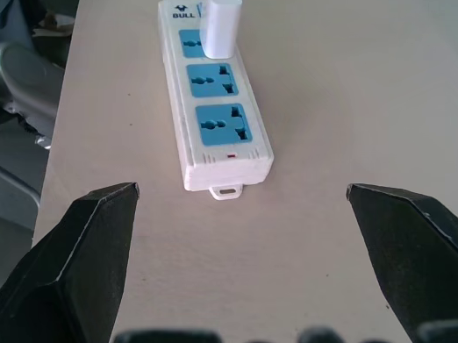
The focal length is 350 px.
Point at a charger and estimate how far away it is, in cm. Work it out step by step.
Pixel: (222, 17)
Edge pixels: (205, 15), (239, 18)
Span in the image = √((239 − 205)² + (18 − 15)²) = 34 px
Real span ≈ 2.4 cm
Depth = focal length × real span ÷ span in the image = 350 × 2.4 ÷ 34 = 24.7 cm
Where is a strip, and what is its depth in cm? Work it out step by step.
Pixel: (218, 115)
Edge pixels: (169, 99), (250, 85)
Span in the image = √((250 − 169)² + (99 − 85)²) = 82 px
Real span ≈ 5.9 cm
Depth = focal length × real span ÷ span in the image = 350 × 5.9 ÷ 82 = 25.2 cm
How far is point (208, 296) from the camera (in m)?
0.201
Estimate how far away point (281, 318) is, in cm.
19.3
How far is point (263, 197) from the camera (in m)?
0.235
